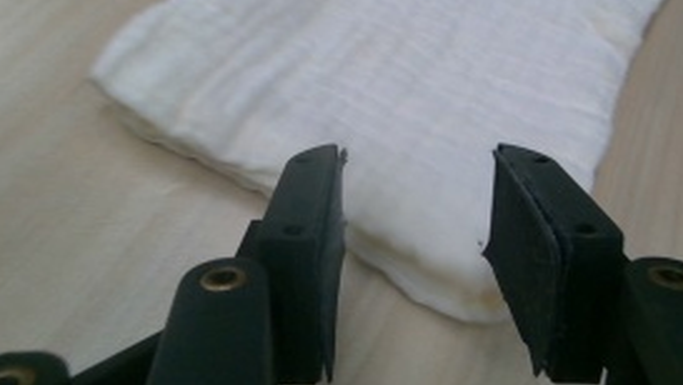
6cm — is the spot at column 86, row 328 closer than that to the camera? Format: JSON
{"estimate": false}

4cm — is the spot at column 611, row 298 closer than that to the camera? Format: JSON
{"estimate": false}

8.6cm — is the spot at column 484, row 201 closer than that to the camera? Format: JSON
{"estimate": false}

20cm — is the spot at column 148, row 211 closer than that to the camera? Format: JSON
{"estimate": true}

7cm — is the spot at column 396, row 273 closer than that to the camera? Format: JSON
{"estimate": false}

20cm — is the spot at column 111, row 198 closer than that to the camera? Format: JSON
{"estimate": true}

